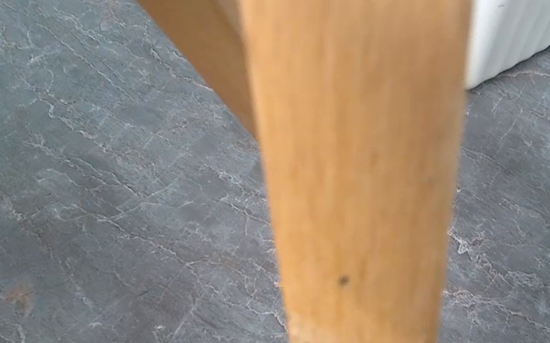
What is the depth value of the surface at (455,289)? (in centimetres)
It's 23.5cm away.
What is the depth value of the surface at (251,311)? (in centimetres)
It's 24.8cm away.
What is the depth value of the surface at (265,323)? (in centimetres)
It's 24.1cm away.
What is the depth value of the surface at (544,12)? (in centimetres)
It's 30.4cm away.
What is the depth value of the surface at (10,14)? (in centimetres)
It's 48.6cm away.
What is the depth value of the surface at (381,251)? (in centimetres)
It's 4.2cm away.
